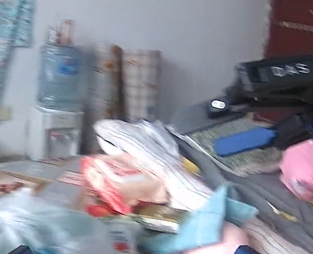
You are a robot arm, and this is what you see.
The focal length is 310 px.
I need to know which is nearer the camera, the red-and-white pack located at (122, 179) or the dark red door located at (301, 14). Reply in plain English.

From the camera's viewpoint, the closer of the red-and-white pack located at (122, 179) and the dark red door located at (301, 14) is the red-and-white pack.

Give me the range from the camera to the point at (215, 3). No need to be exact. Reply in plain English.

The estimated depth of the point at (215, 3) from the camera is 7 ft.

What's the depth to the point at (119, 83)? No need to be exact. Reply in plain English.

The distance from the camera to the point at (119, 83) comes out to 6 ft.

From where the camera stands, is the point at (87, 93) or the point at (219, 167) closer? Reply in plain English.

Between the point at (87, 93) and the point at (219, 167), the one more in the foreground is the point at (219, 167).

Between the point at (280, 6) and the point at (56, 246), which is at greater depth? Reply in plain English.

Depth comparison of the point at (280, 6) and the point at (56, 246): the farther is the point at (280, 6).

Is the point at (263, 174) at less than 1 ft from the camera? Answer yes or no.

no

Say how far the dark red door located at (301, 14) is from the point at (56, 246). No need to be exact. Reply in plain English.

The dark red door located at (301, 14) and the point at (56, 246) are 9 ft apart.

